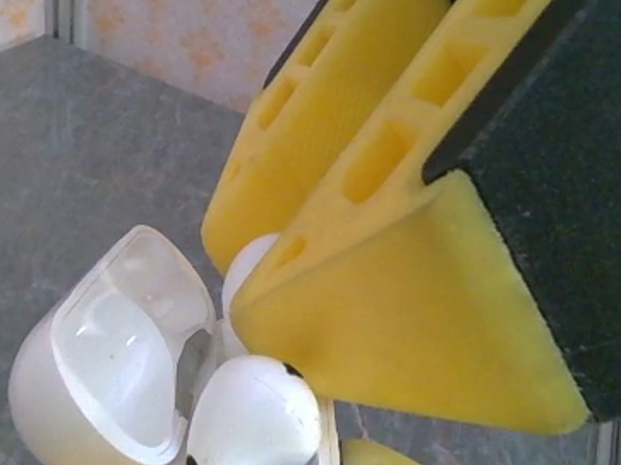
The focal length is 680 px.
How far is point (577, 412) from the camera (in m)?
0.07
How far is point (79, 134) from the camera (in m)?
0.68
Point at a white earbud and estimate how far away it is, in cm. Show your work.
Pixel: (256, 426)
Endpoints: (189, 427), (321, 427)
Apparent span = 321 - 189 = 132 px
True span ≈ 1.5 cm
Depth = focal length * true span / apparent span = 680 * 1.5 / 132 = 7.7 cm
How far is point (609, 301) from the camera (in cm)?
6.6
